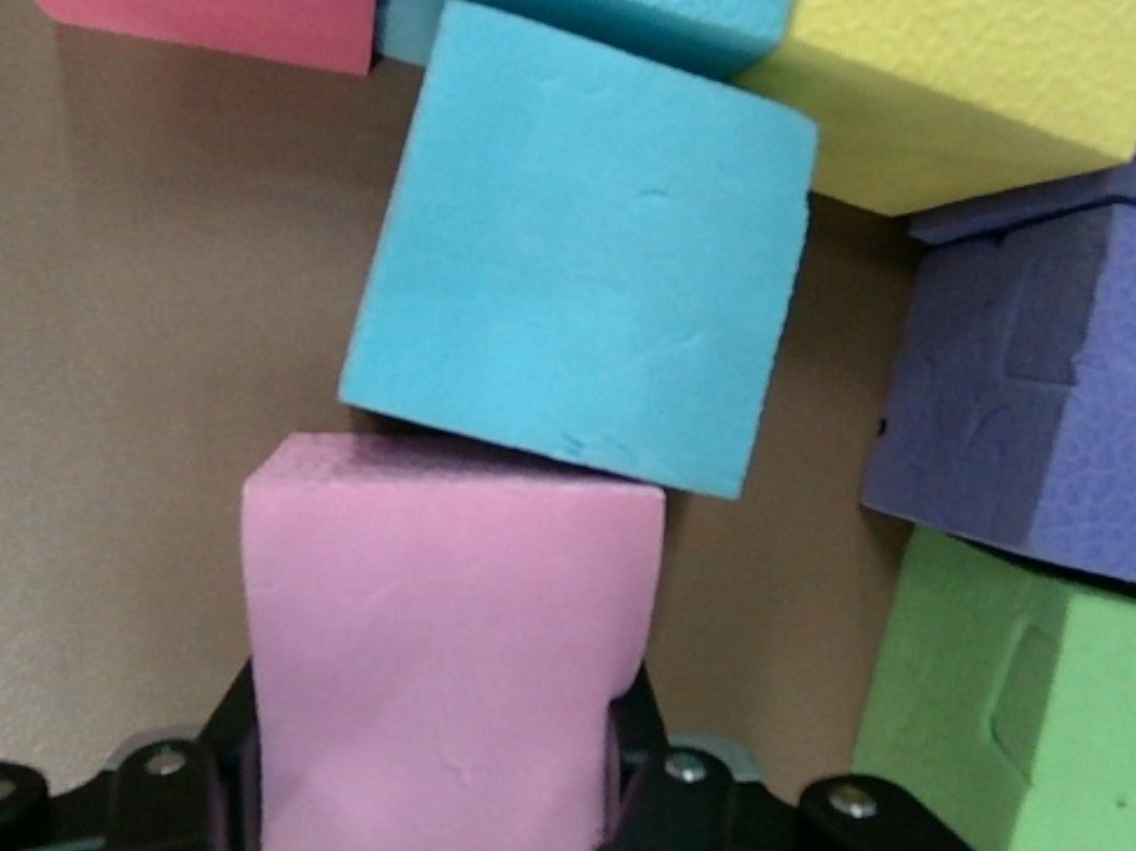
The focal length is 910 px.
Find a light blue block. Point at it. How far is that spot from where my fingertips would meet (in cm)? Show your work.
Where the fingertips would meet: pixel (448, 715), depth ~ 16.4 cm
Light blue block: pixel (587, 258), depth ~ 12.8 cm
Forward = object depth - fingertip depth = 12.8 - 16.4 = -3.6 cm
Right of the fingertips ~ 2.2 cm
Down from the fingertips ~ -7.8 cm
Straight-line distance = sqrt(forward**2 + right**2 + down**2) = sqrt((-3.6)**2 + 2.2**2 + (-7.8)**2) = 8.9 cm
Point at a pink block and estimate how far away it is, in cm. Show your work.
Pixel: (454, 590)
Edges: (255, 677), (632, 677)
Apparent size = 632 - 255 = 377 px
True size ~ 5.3 cm
Distance = focal length * true size / apparent size = 910 * 5.3 / 377 = 12.8 cm
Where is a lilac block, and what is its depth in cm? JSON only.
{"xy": [1067, 431], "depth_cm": 14.3}
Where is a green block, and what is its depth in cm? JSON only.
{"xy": [1062, 714], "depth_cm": 14.5}
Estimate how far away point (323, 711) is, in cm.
12.5
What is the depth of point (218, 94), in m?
0.18
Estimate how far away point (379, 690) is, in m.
0.13
